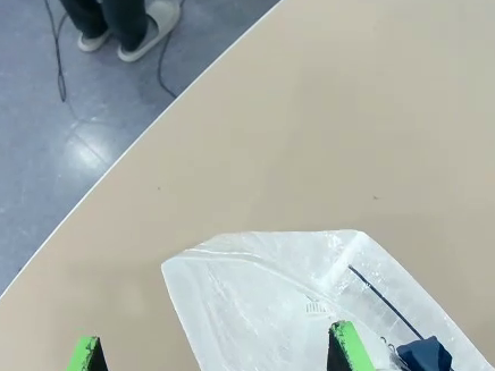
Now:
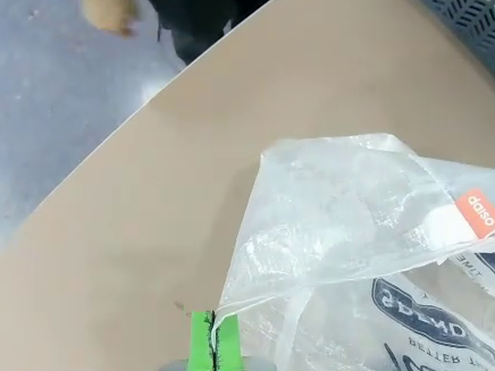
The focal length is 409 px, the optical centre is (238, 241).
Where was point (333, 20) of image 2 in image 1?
[189, 179]
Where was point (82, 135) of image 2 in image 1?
[2, 225]
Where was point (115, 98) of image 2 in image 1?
[30, 183]
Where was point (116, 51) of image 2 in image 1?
[27, 132]
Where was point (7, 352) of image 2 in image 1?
out of view
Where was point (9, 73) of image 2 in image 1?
out of view
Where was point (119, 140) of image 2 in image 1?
out of view
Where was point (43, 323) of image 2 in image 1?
out of view
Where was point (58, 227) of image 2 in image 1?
out of view
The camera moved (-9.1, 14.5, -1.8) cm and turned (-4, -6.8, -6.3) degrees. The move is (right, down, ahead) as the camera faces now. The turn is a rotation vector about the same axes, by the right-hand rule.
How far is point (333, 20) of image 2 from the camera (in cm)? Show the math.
Match in image 1: (189, 179)
Lens distortion: too large to triangulate
Depth: about 37.4 cm
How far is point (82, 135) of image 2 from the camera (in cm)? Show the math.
Match in image 1: (2, 225)
Lens distortion: too large to triangulate
Depth: about 133.7 cm
